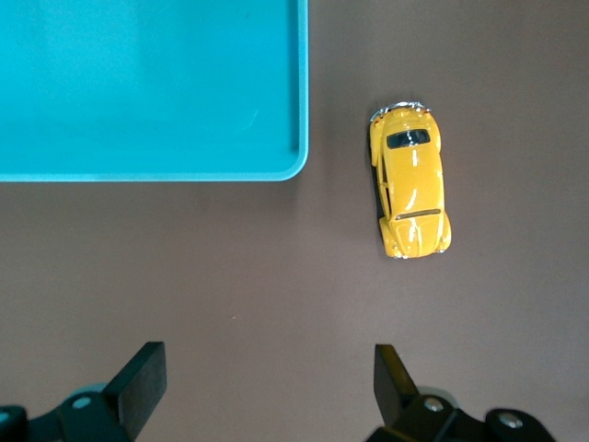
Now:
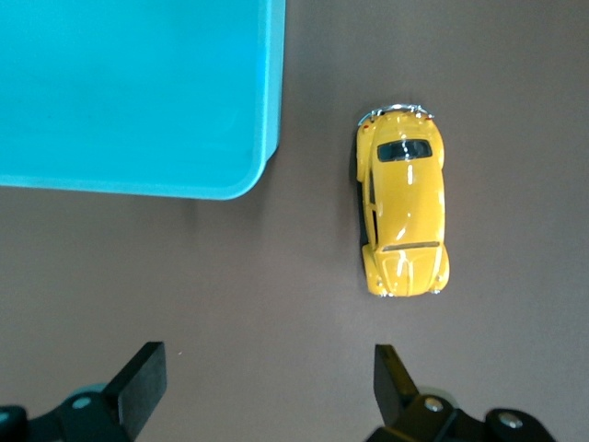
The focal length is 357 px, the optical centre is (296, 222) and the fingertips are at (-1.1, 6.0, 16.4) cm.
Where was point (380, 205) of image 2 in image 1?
[392, 183]
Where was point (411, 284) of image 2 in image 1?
[421, 246]
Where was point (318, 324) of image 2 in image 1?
[346, 286]
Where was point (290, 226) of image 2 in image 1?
[318, 206]
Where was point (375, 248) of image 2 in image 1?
[389, 218]
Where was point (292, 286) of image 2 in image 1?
[322, 256]
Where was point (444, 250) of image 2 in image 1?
[445, 216]
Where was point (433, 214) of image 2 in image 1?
[435, 187]
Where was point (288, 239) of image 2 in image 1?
[318, 217]
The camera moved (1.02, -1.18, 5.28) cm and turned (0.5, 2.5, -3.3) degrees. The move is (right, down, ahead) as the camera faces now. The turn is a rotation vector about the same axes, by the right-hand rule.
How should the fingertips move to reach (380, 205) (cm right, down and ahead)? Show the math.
In image 1: (392, 183)
Lens distortion: small
Corrected for the turn = (392, 183) rotated by (-0.5, -2.5, 3.3) degrees = (377, 192)
Parallax in y = 192 − 205 = -13 px
Pixels from centre = 192 − 222 = -30 px
Depth = (focal length × move down − pixels from centre × move ahead) ÷ parallax = (357 × (-1.18) − (-30) × 5.28) ÷ (-13) = (-421.26 − (-158.4)) ÷ (-13) = -262.86 ÷ (-13) = 20.2 cm
Right of the camera = (x − centre x) × depth ÷ focal length = (380 − 296) × 20.2 ÷ 357 = 4.8 cm
Down from the camera = (y − centre y) × depth ÷ focal length = (205 − 222) × 20.2 ÷ 357 = -1.0 cm
Offset = (right, down, depth) − fingertips = (4.8, -1.0, 20.2) − (-1.1, 6.0, 16.4) = (5.9, -7.0, 3.8) cm
Is that point where the fingertips would close? no
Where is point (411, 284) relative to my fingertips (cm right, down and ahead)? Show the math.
In image 1: (421, 246)
Lens distortion: small
Corrected for the turn = (421, 246) rotated by (-0.5, -2.5, 3.3) degrees = (402, 255)
Parallax in y = 255 − 284 = -29 px
Pixels from centre = 255 − 222 = 33 px
Depth = (focal length × move down − pixels from centre × move ahead) ÷ parallax = (357 × (-1.18) − 33 × 5.28) ÷ (-29) = (-421.26 − 174.24) ÷ (-29) = -595.5 ÷ (-29) = 20.5 cm
Right of the camera = (x − centre x) × depth ÷ focal length = (411 − 296) × 20.5 ÷ 357 = 6.6 cm
Down from the camera = (y − centre y) × depth ÷ focal length = (284 − 222) × 20.5 ÷ 357 = 3.6 cm
Offset = (right, down, depth) − fingertips = (6.6, 3.6, 20.5) − (-1.1, 6.0, 16.4) = (7.7, -2.4, 4.1) cm
Is that point where the fingertips would close? no
